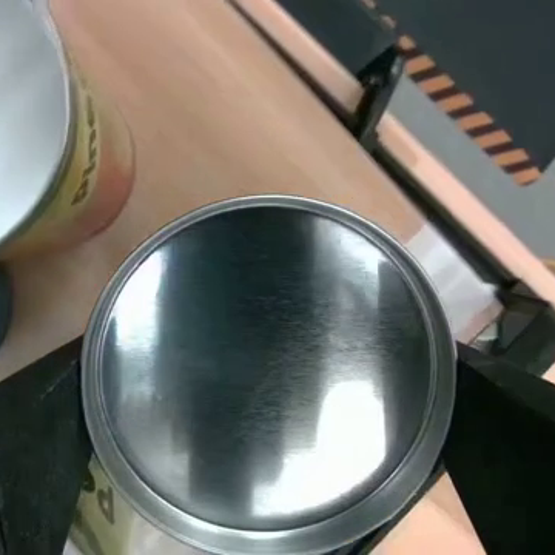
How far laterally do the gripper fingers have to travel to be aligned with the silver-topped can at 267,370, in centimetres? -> Left: 0.3 cm.
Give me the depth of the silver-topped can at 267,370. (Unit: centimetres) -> Around 9.5 cm.
